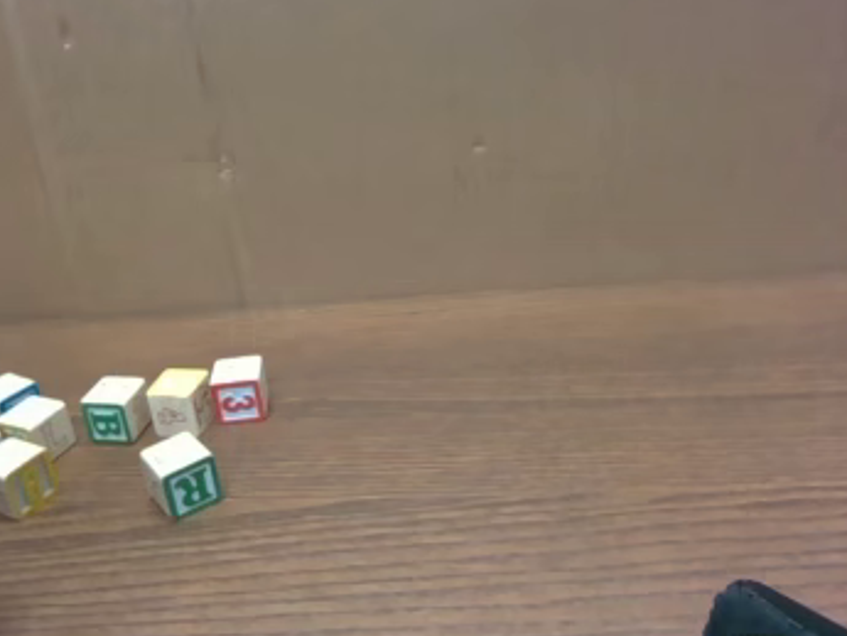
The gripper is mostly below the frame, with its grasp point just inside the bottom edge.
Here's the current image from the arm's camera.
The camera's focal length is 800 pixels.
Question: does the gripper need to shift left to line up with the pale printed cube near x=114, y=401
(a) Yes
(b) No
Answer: (a) Yes

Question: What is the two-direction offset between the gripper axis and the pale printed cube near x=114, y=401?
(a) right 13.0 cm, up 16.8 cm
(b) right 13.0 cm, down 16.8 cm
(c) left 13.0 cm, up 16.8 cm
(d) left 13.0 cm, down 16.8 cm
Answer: (d) left 13.0 cm, down 16.8 cm

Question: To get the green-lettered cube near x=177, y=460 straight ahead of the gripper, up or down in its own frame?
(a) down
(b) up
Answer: (a) down

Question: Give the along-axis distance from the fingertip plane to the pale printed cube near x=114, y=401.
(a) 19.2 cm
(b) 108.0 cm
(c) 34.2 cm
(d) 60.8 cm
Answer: (c) 34.2 cm

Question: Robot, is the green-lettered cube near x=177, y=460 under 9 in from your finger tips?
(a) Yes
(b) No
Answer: (b) No

